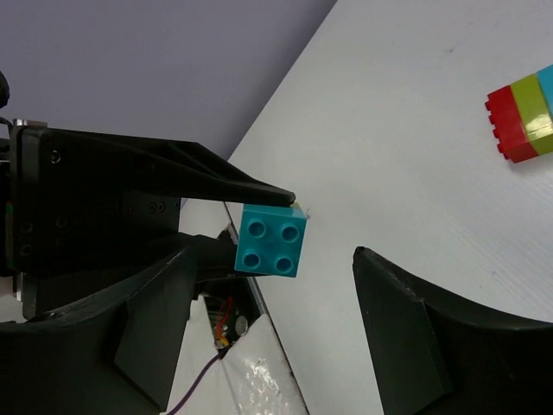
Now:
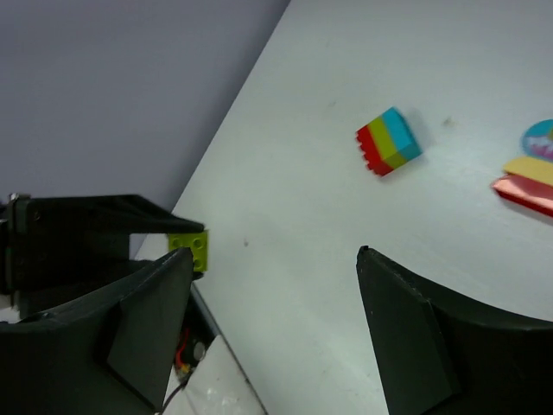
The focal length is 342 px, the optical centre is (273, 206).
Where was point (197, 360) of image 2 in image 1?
[238, 334]
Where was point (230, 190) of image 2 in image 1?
[295, 149]
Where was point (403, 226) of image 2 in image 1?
[538, 239]
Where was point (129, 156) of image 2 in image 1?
[185, 96]
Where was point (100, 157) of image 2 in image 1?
[154, 95]
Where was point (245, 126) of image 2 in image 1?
[322, 72]
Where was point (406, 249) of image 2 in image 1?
[539, 273]
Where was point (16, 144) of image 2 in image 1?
[67, 73]
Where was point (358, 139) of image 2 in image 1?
[487, 106]
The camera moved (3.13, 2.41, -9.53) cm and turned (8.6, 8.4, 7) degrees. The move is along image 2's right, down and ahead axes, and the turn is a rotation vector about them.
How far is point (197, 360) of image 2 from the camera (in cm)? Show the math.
Match in image 1: (238, 334)
Lens distortion: small
With the camera's turn undone = (238, 334) rotated by (-8.6, -8.4, -7) degrees = (203, 407)
Disparity in y = 407 - 360 = 47 px
Pixels from centre = 407 - 206 = 201 px
Depth = (focal length * move down - pixels from centre * move ahead) / disparity = (342 * 2.41 - 201 * (-9.53)) / 47 = (824.22 - (-1915.53)) / 47 = 2739.75 / 47 = 58.3 cm
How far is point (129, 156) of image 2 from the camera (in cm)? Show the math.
Match in image 1: (185, 96)
Lens distortion: small
With the camera's turn undone = (185, 96) rotated by (-8.6, -8.4, -7) degrees = (123, 161)
Disparity in x = 123 - 129 = -6 px, too small to triangulate
Depth ~ 75.5 cm
